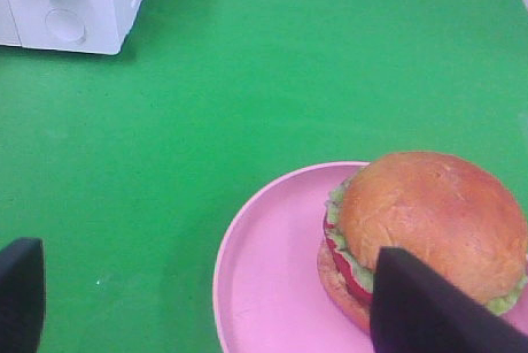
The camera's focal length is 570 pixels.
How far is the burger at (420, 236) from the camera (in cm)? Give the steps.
Real span ≈ 12.9 cm
Opposite edges: (319, 251), (526, 222)
Apparent span = √((526 − 319)² + (251 − 222)²) = 209 px
Distance = focal length × real span / apparent span = 570 × 12.9 / 209 = 35.2 cm
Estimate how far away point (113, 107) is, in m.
0.512
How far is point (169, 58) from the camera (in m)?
0.558
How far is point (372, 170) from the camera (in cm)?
35.9
